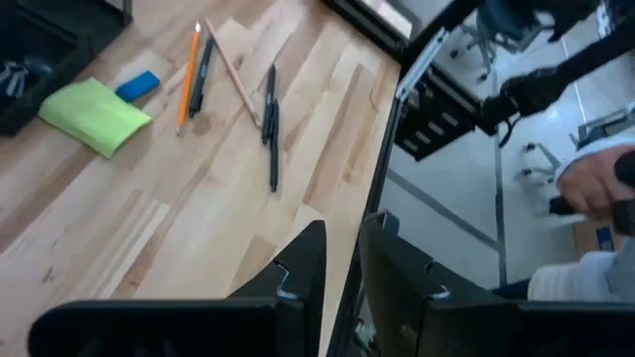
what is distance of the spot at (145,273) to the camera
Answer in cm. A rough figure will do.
31 centimetres

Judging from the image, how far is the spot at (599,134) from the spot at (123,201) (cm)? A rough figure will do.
312 centimetres

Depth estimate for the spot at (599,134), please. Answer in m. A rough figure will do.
2.39 metres

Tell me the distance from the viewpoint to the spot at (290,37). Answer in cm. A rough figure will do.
55 centimetres

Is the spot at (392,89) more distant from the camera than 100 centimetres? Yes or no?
no

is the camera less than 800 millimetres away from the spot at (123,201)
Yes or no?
yes

